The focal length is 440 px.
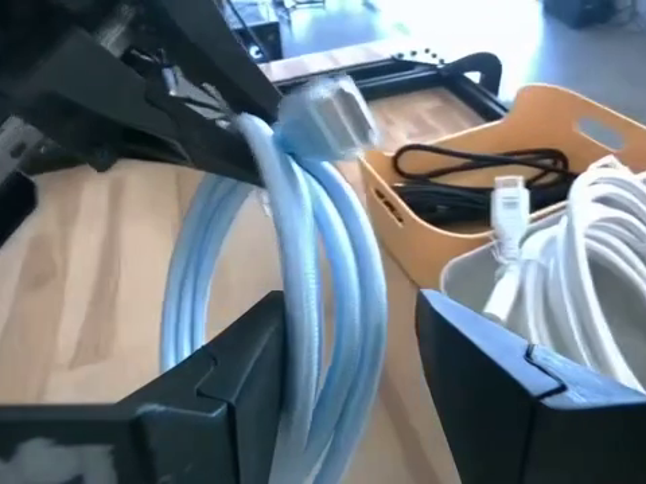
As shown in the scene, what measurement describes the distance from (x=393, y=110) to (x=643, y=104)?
7.226 feet

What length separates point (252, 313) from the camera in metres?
0.091

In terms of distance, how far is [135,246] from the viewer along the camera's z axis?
0.387m

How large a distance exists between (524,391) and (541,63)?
2.892 meters

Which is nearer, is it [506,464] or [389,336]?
[506,464]

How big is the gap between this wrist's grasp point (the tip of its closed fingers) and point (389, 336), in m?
0.202

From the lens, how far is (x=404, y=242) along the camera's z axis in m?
0.311

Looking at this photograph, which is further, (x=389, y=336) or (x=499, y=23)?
(x=499, y=23)

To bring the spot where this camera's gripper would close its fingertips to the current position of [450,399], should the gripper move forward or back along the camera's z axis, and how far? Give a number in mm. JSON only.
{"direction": "back", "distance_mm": 18}

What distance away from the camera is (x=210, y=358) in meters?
0.070

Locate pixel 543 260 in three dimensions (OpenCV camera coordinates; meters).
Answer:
(0.109, 0.009, 0.217)

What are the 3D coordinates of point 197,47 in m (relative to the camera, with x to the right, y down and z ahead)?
(-0.040, -0.062, 0.139)

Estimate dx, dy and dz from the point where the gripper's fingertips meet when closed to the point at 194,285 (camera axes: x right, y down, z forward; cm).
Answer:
(-5.5, -0.3, 4.5)

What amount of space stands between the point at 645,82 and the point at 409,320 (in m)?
2.658

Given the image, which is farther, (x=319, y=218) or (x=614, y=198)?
(x=614, y=198)

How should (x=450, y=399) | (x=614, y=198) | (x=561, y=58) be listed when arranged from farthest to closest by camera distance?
(x=561, y=58)
(x=614, y=198)
(x=450, y=399)

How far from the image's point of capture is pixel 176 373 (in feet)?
0.213

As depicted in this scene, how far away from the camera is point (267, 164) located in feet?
0.374

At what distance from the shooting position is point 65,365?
303mm

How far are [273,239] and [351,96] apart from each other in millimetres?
283

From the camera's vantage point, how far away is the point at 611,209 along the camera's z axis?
0.244 m

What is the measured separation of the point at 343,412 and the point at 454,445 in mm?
26

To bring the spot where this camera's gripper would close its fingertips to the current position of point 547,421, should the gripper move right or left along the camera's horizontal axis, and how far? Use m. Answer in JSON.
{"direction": "right", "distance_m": 0.022}

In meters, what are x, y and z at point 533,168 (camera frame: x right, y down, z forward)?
(0.185, -0.065, 0.386)

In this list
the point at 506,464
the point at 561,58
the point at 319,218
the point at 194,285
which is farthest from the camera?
the point at 561,58

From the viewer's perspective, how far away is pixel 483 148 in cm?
39.8
